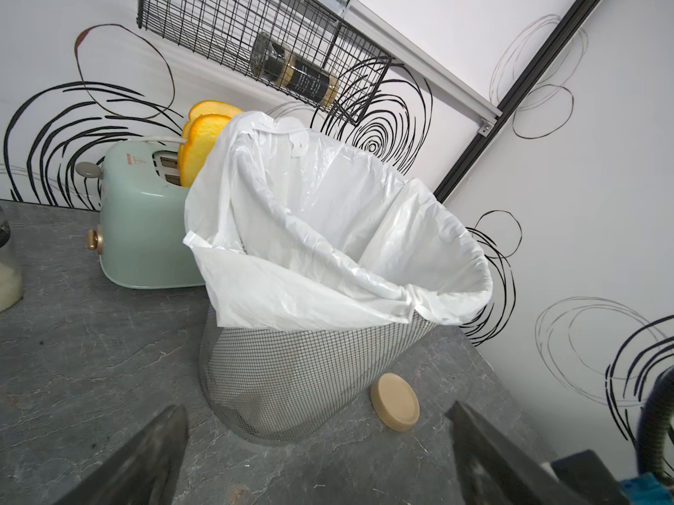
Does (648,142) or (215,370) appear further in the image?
(648,142)

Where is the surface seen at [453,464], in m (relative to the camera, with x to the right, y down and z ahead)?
(0.181, 0.313, 0.455)

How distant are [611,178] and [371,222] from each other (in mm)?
557

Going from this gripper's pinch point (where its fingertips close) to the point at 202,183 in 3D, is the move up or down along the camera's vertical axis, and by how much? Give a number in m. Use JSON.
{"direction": "up", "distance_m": 0.105}

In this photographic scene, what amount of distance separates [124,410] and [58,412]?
0.187 feet

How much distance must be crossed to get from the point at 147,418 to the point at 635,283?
2.717 ft

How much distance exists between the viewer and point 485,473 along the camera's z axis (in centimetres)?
7.9

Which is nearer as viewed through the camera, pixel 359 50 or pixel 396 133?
pixel 359 50

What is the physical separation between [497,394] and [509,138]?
586 mm

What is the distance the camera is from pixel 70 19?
1.090 ft

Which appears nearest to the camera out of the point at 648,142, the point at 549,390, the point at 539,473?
the point at 539,473

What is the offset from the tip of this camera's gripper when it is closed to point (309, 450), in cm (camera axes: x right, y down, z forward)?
(-2.9, 18.8, 26.4)

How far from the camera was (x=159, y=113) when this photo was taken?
0.439 metres

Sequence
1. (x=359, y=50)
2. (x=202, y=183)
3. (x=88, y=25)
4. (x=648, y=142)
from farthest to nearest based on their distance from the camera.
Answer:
(x=648, y=142)
(x=359, y=50)
(x=88, y=25)
(x=202, y=183)

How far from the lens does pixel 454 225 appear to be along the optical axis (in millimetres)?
338

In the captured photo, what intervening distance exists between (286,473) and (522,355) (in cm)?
63.0

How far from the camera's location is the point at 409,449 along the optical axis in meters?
0.435

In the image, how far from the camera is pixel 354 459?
380mm

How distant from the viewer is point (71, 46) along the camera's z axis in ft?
1.139

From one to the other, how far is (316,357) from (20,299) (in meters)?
0.369

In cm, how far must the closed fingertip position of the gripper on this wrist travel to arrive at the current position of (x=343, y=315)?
7.6

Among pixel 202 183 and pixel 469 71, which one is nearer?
pixel 202 183

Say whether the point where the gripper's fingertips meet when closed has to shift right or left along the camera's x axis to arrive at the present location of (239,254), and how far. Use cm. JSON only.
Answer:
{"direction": "left", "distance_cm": 5.2}

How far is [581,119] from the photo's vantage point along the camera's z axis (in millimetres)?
655

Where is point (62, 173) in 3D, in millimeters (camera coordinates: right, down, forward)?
(-448, -121, 425)

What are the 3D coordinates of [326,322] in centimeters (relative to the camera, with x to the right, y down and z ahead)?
(-0.7, 4.0, 17.0)

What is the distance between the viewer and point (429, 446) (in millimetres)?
457
